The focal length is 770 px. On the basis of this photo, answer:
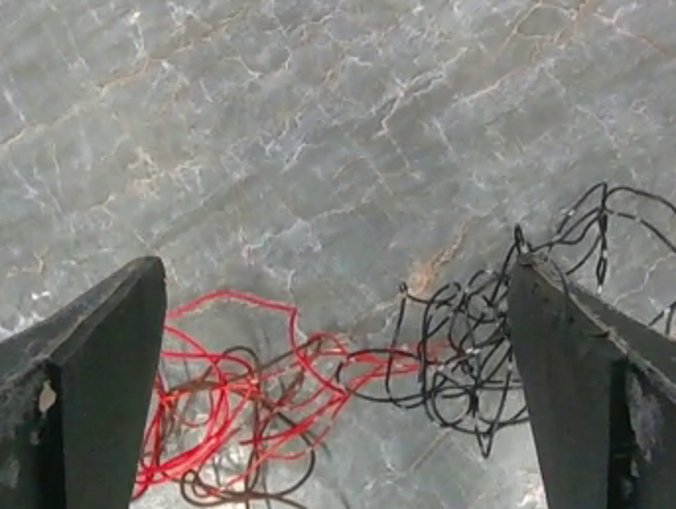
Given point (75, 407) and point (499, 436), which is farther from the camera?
point (499, 436)

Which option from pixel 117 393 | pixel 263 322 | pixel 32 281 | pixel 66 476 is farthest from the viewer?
pixel 32 281

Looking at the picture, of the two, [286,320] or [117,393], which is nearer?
[117,393]

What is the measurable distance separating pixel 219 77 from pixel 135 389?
0.273m

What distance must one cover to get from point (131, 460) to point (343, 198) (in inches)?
9.63

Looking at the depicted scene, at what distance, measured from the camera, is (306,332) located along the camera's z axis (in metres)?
0.363

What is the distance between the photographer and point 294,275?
366mm

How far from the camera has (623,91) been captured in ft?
1.126

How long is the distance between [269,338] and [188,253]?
58 millimetres

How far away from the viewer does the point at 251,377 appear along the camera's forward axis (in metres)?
0.367

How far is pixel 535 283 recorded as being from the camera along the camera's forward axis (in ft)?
0.445

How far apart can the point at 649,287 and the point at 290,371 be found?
6.49 inches

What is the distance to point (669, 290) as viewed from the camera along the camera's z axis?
1.096 ft

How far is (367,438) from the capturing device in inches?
13.97

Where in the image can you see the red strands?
[235,391]

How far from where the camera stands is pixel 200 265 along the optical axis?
14.79 inches

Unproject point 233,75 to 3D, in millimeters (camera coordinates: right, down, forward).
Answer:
(-52, -89, 379)

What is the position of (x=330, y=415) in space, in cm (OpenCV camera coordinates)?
(-0.3, 7.2, 35.9)
